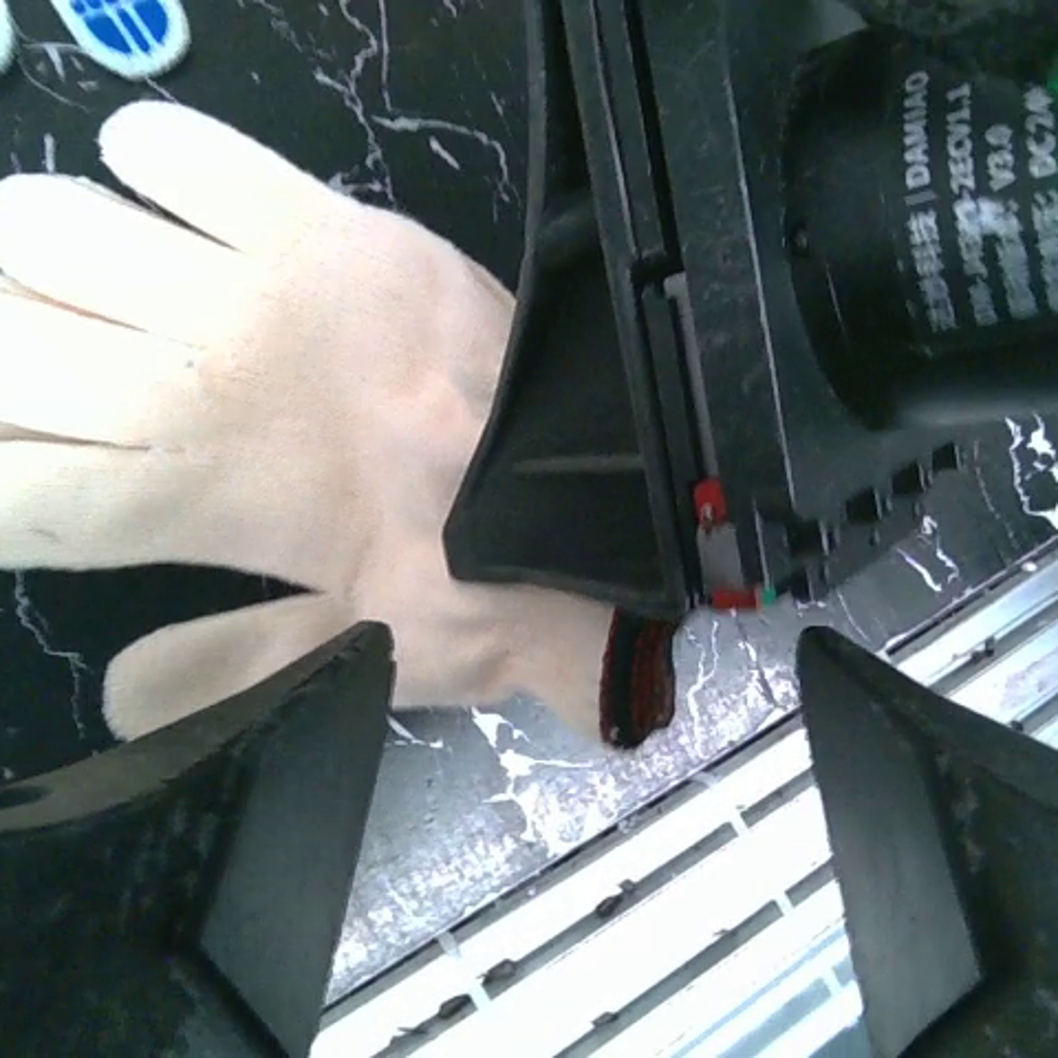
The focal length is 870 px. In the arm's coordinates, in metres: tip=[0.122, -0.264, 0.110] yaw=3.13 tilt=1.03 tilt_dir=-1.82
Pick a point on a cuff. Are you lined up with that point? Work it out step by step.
Cuff: pixel (638, 677)
Where the gripper would land, going straight down: (500, 644)
Gap right in the picture ≈ 0.011 m
Gap up in the picture ≈ -0.007 m
Picture right, in the arm's axes = (cos(yaw), sin(yaw)) = (cos(3.13), sin(3.13)) = (-1.000, 0.012)
Picture up, in the arm's axes = (-sin(yaw), cos(yaw)) = (-0.012, -1.000)
Move = gap right × picture right + gap up × picture up = 0.011 × (-1.000, 0.012) + (-0.007) × (-0.012, -1.000) = (-0.011, 0.007) m
Goal = tip + move = (0.122, -0.264) + (-0.011, 0.007) = (0.111, -0.257) m
Length of the move = √((-0.011)² + 0.007²) = 0.013 m
Lined up (within 0.02 m)? 0.013 < 0.02, so yes
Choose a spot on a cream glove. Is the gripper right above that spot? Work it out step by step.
Cream glove: pixel (254, 395)
Where the gripper would land, going straight down: (500, 644)
Gap right in the picture ≈ -0.060 m
Gap up in the picture ≈ 0.062 m
Picture right, in the arm's axes = (cos(yaw), sin(yaw)) = (cos(3.13), sin(3.13)) = (-1.000, 0.012)
Picture up, in the arm's axes = (-sin(yaw), cos(yaw)) = (-0.012, -1.000)
Move = gap right × picture right + gap up × picture up = -0.060 × (-1.000, 0.012) + 0.062 × (-0.012, -1.000) = (0.059, -0.063) m
Goal = tip + move = (0.122, -0.264) + (0.059, -0.063) = (0.181, -0.327) m
Length of the move = √(0.059² + (-0.063)²) = 0.086 m
Lined up (within 0.02 m)? 0.086 ≥ 0.02, so no
